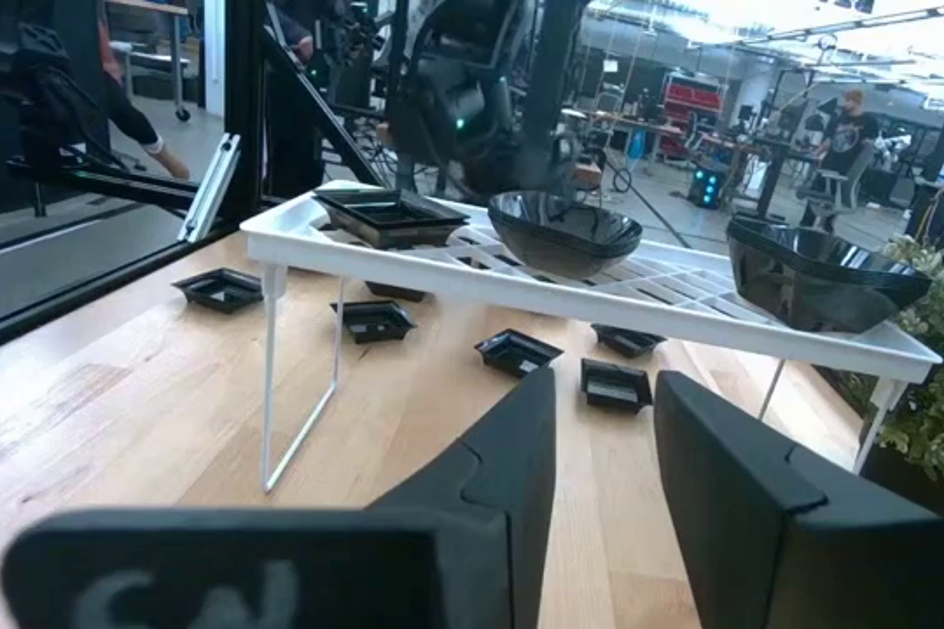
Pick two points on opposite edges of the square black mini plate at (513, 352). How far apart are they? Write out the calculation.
Physical size ≈ 5.6 cm
Edge pixels: (484, 341), (544, 365)
Size in pixels = √((544 - 484)² + (365 - 341)²) = 65 px
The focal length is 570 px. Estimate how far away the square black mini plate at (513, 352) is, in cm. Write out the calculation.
Distance = focal length · physical size / size in pixels = 570 · 5.6 / 65 = 49.1 cm
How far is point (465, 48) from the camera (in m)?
0.44
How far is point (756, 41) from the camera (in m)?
3.80
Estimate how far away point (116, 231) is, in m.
0.56
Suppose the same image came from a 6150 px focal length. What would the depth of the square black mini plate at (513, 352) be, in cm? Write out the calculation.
Distance = focal length · physical size / size in pixels = 6150 · 5.6 / 65 = 529.8 cm
